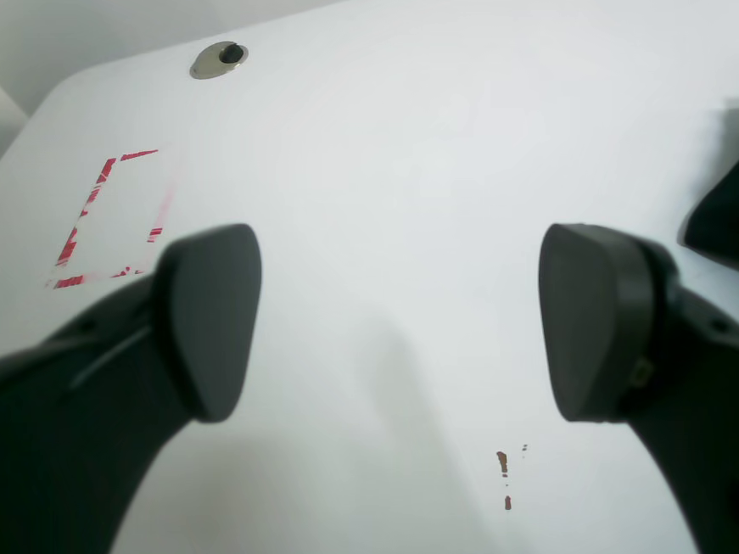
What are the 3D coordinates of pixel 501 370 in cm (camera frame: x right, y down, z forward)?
(6.4, 4.5, 21.6)

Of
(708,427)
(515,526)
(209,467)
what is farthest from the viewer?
(209,467)

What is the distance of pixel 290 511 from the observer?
208 millimetres

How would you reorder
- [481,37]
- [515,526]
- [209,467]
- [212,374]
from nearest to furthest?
[212,374], [515,526], [209,467], [481,37]

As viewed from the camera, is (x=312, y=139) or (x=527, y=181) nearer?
(x=527, y=181)

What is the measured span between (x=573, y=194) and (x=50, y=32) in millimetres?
729

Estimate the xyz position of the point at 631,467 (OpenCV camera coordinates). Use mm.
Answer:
(105, 76, 174)

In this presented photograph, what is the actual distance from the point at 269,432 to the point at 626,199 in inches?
9.30

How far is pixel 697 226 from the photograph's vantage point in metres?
0.223

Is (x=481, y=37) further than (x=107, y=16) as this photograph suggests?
No

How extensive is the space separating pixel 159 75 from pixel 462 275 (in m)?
0.485

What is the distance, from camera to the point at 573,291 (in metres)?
0.087

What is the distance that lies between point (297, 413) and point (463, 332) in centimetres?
9.4

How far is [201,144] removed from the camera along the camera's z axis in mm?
436

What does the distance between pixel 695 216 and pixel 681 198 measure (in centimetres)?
2.7

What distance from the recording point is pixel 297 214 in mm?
338

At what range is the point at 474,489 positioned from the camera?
18.8cm

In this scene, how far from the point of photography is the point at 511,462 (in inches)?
7.48

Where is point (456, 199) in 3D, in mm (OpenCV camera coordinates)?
(58, -50, 298)

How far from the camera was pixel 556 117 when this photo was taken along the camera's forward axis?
1.052ft

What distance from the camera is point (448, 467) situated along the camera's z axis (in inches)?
7.75

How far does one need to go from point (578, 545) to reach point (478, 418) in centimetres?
6.2

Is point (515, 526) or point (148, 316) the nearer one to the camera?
point (148, 316)
